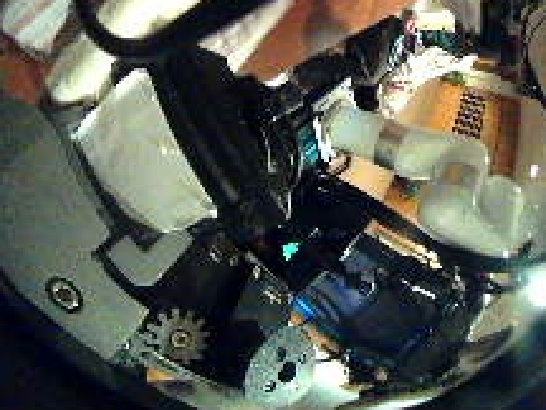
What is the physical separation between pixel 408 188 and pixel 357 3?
4887mm

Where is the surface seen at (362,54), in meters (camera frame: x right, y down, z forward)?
(0.383, -0.556, 0.556)

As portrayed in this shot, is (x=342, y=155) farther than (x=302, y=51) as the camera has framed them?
Yes

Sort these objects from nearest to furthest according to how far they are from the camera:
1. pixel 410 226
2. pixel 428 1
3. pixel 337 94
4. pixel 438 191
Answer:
pixel 438 191 → pixel 410 226 → pixel 337 94 → pixel 428 1

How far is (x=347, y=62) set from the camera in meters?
0.599

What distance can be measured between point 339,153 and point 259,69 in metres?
0.341

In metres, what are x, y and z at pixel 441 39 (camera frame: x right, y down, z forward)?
(0.903, -0.672, 0.505)

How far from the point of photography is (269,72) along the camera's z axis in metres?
0.180

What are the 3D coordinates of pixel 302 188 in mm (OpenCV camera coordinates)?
(68, -37, 475)

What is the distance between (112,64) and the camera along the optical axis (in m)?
0.100

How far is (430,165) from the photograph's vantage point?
0.861 ft

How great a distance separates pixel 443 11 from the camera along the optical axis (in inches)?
14.04

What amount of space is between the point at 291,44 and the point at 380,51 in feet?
2.227

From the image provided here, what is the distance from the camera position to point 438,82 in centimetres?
359.3

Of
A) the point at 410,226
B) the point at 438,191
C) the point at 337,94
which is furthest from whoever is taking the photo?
the point at 337,94

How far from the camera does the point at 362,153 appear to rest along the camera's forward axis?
1.140ft

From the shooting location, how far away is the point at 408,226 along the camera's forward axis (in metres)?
0.274

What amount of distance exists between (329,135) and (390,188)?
4696 mm

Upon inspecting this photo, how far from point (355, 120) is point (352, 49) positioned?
55.5cm

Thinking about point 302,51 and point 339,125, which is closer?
point 302,51

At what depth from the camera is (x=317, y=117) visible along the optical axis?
344 mm

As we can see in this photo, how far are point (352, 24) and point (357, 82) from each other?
540 millimetres

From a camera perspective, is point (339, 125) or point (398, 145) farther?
point (339, 125)
